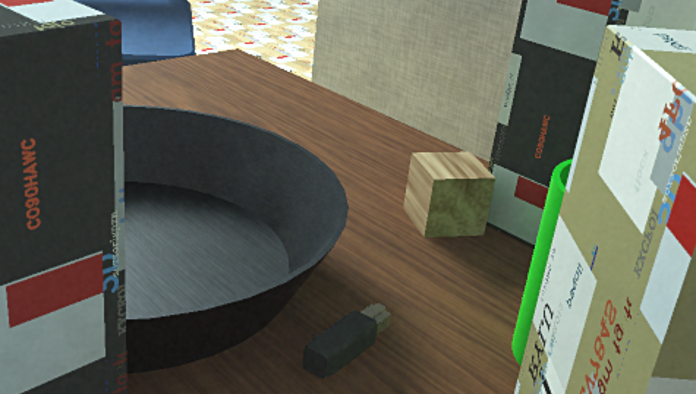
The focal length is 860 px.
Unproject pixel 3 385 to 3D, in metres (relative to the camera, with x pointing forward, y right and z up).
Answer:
(0.257, -0.107, -0.059)

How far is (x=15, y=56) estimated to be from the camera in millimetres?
220

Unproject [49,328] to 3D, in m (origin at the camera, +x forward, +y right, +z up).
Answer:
(0.262, -0.094, -0.042)

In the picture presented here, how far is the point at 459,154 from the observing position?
0.533 m

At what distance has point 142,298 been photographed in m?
0.414

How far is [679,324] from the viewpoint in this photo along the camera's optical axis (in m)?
0.222

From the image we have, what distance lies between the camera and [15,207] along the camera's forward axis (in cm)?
23.7

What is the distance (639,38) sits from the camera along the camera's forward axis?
26.9cm

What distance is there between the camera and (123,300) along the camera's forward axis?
0.282 metres

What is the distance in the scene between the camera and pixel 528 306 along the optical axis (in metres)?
0.399

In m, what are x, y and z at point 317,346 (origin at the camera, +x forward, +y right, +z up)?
(0.378, -0.014, -0.066)

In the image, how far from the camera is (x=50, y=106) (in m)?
0.234
